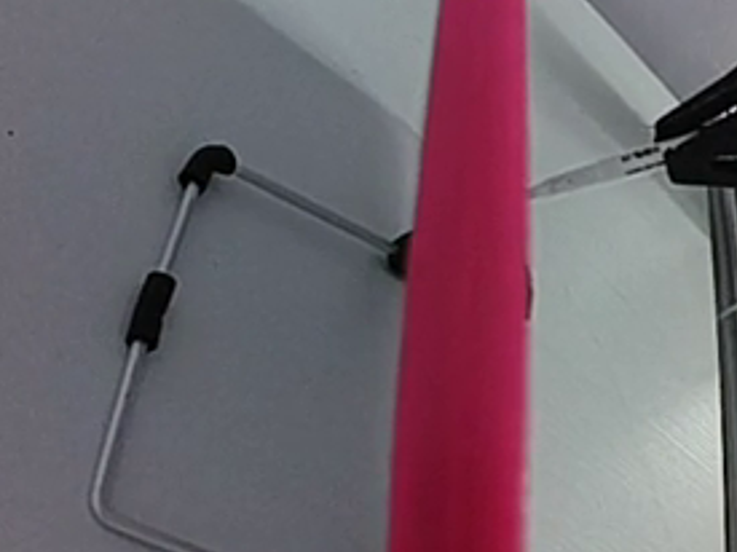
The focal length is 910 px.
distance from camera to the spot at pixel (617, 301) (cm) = 51.4
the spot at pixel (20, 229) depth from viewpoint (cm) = 27.9
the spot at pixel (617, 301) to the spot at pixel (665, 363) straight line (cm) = 4.9
